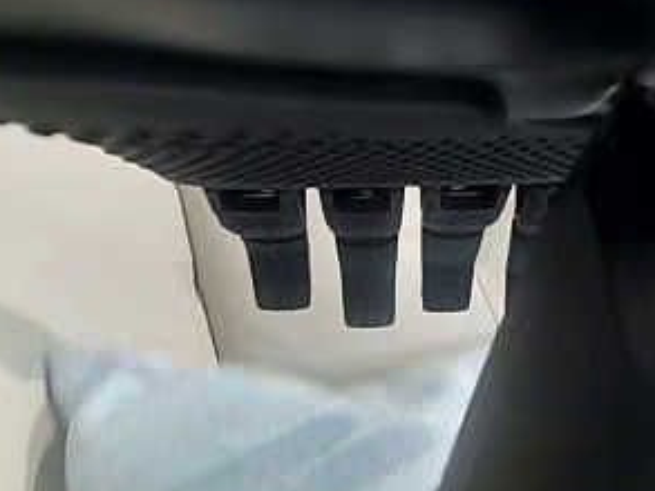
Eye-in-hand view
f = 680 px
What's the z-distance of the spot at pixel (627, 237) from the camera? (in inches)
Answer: 2.7 in, roughly.
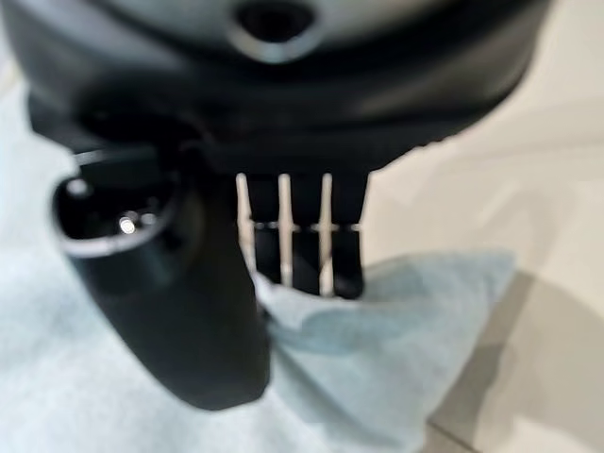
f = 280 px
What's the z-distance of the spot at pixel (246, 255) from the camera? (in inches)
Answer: 4.1 in, roughly.
